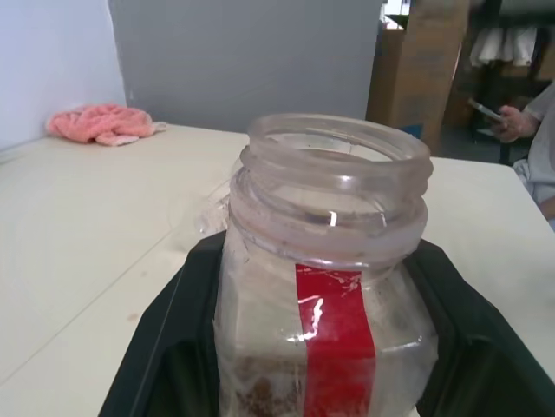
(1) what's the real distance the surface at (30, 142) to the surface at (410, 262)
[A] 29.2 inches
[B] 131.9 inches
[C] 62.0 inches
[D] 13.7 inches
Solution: A
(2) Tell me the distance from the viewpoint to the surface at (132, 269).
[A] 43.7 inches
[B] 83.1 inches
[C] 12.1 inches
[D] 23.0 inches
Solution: C
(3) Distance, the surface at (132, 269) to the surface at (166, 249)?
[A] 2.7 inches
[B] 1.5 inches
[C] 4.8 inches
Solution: B
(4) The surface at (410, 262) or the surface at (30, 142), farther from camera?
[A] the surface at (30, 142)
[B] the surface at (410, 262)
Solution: A
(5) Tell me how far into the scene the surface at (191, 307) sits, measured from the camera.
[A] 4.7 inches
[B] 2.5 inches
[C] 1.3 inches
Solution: B
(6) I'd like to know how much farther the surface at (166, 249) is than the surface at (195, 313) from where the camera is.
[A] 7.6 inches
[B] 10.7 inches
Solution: B
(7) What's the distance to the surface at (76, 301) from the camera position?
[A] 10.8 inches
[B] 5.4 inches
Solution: A
